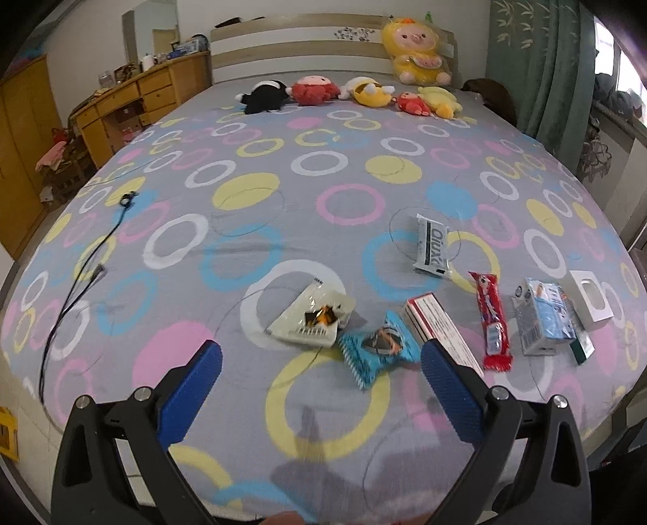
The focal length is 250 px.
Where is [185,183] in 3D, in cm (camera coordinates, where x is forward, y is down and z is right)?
(41.8, -17.6, -26.7)

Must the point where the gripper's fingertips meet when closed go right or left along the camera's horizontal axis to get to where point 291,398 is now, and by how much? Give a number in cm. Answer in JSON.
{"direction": "left", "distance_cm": 2.4}

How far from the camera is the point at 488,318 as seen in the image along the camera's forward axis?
0.212 m

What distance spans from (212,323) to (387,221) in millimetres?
253

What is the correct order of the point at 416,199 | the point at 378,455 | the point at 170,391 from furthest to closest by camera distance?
1. the point at 416,199
2. the point at 378,455
3. the point at 170,391

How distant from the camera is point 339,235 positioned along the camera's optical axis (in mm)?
309

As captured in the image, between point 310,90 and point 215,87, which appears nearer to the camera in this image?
point 310,90

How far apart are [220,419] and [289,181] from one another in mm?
354

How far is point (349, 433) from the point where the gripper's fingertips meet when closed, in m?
0.107

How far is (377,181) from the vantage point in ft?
1.281

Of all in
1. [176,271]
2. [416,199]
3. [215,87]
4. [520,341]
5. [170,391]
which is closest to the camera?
[170,391]

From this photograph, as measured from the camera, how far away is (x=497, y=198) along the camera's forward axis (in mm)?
378

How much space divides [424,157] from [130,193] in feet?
2.110

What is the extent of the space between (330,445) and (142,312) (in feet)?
0.831

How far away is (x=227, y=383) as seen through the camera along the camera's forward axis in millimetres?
197

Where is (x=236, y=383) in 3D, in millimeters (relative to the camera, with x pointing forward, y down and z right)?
(198, 99, -75)

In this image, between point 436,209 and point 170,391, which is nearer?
point 170,391

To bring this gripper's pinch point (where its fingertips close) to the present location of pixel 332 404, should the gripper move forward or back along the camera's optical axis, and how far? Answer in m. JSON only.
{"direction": "forward", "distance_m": 0.056}

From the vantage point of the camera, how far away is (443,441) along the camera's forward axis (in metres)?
0.157

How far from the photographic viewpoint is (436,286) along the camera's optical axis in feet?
0.847

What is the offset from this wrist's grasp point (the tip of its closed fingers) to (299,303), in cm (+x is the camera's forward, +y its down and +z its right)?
(11.9, -0.3, -2.1)

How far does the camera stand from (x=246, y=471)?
0.488 ft

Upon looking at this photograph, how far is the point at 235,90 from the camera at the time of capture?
3.466ft

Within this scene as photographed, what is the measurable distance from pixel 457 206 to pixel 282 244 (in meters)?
0.286

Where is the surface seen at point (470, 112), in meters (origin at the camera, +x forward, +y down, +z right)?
(0.811, -0.730, 0.688)

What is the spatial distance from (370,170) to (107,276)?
47.8cm

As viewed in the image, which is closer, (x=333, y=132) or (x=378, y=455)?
(x=378, y=455)
